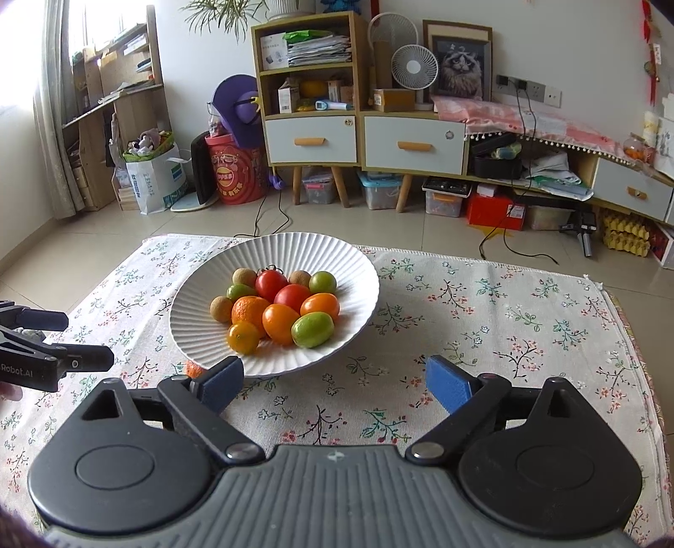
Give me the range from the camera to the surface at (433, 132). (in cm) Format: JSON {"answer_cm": 95.4}
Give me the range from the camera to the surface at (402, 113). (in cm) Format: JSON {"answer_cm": 94.4}
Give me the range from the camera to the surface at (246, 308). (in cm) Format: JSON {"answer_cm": 27.6}
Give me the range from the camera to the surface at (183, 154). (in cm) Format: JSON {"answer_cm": 144.8}
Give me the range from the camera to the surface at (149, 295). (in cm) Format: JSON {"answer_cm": 37.7}
